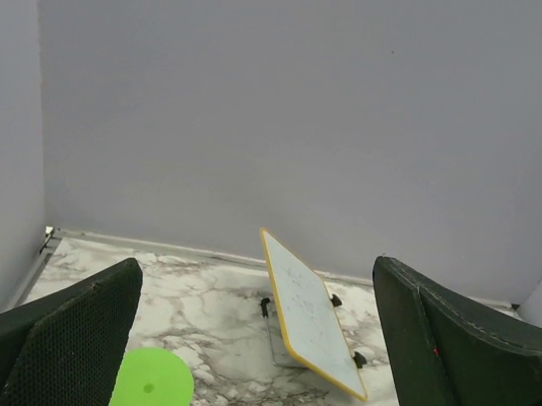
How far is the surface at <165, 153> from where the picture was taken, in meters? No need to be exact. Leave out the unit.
0.76
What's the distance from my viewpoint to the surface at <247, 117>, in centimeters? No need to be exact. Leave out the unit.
73
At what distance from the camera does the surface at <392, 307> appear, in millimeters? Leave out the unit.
126
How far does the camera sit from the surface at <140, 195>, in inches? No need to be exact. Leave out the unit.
31
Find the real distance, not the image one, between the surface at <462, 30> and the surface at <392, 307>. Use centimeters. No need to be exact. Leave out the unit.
71
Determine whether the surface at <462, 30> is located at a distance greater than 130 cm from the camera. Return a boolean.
False
